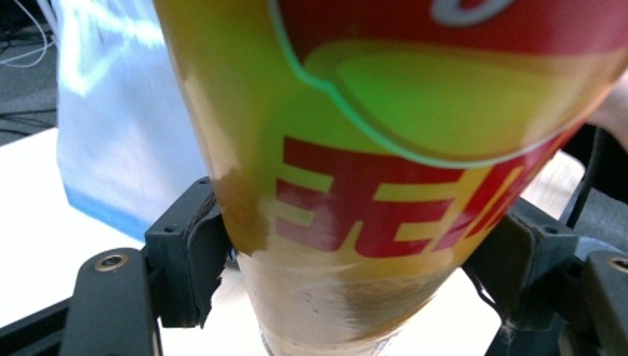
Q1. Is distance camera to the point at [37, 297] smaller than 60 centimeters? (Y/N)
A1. Y

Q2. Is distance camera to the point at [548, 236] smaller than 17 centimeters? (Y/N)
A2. Y

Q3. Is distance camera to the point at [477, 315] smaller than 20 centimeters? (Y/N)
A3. N

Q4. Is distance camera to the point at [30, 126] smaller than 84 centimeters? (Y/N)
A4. N

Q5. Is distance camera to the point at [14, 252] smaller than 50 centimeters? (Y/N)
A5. Y

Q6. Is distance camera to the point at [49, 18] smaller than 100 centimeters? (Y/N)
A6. N

